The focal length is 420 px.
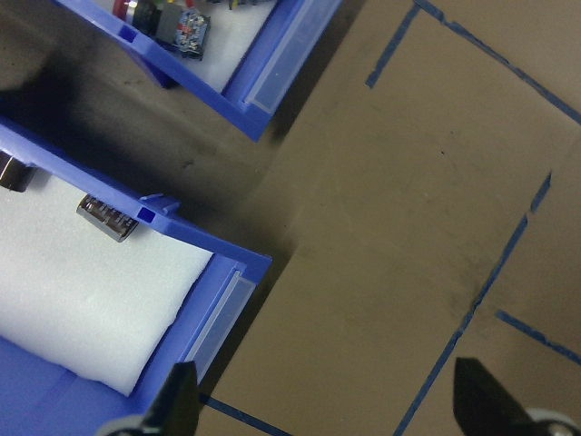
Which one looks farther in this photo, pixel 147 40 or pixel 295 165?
pixel 295 165

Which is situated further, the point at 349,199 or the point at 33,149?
the point at 349,199

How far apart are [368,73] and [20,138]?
1.032 feet

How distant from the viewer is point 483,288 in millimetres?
473

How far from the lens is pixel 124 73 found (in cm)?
39.8

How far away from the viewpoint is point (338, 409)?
18.34 inches

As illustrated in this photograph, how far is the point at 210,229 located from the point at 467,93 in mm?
306

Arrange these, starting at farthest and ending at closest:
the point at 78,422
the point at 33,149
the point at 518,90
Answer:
1. the point at 518,90
2. the point at 78,422
3. the point at 33,149

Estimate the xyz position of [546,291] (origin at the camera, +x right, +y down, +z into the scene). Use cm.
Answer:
(29.1, 8.5, 48.4)

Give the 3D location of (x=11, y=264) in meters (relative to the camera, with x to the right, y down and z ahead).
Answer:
(-0.257, 0.043, 0.380)

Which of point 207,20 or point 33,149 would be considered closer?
point 33,149

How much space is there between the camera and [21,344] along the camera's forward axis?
38.6 centimetres

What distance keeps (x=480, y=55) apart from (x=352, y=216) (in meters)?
0.22

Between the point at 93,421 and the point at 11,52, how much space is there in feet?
1.12

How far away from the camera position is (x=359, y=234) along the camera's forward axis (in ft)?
1.47

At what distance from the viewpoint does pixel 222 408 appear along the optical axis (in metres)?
0.45

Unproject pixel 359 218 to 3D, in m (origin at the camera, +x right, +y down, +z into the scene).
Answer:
(0.069, 0.001, 0.445)

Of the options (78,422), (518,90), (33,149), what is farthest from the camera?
(518,90)

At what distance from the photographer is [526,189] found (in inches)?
18.42

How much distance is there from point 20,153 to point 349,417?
1.338 ft

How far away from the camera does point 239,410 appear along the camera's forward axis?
0.45m

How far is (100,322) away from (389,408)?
1.060 ft

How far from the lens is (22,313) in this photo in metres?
0.38
